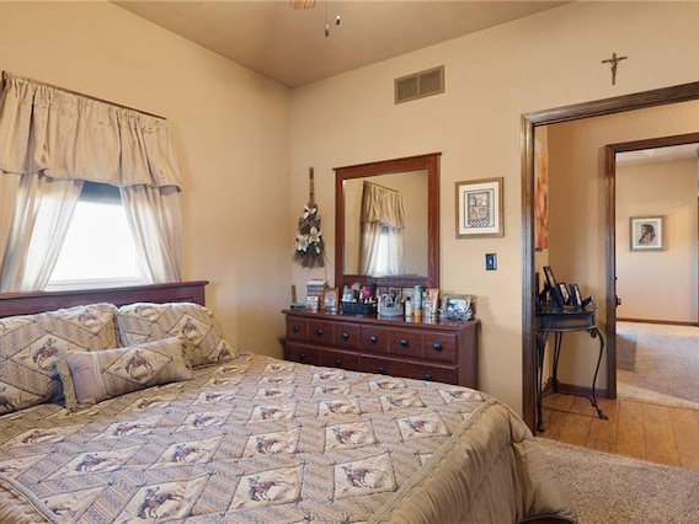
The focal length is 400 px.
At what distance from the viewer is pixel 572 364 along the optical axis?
12.6 feet

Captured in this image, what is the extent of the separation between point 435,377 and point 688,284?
689 cm

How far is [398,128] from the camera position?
3.35 meters

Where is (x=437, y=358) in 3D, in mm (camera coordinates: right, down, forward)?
(588, 649, 2704)

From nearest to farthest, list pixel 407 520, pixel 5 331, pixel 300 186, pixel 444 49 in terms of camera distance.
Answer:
pixel 407 520 → pixel 5 331 → pixel 444 49 → pixel 300 186

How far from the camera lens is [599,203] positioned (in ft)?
12.4

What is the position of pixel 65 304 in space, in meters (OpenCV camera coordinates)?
(-1.56, 0.23, 2.13)

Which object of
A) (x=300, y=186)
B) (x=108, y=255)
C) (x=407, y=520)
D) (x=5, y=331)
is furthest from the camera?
(x=300, y=186)

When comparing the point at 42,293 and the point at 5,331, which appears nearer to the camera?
the point at 5,331

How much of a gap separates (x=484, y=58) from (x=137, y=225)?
2730 millimetres

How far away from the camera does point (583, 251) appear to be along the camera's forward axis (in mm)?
3830

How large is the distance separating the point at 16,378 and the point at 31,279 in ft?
2.17

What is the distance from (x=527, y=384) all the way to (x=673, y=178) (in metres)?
6.56

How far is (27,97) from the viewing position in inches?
81.3

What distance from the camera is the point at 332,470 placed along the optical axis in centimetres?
116

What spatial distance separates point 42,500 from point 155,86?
259cm

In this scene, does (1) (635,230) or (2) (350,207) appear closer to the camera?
(2) (350,207)

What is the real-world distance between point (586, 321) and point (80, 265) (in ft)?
12.0

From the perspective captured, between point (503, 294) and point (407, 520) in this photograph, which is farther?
point (503, 294)

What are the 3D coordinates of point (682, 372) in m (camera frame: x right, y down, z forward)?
(3.54, 1.17, 4.40)

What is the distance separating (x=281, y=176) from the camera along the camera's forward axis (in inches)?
150

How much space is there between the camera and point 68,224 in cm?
222

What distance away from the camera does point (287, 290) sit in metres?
3.89
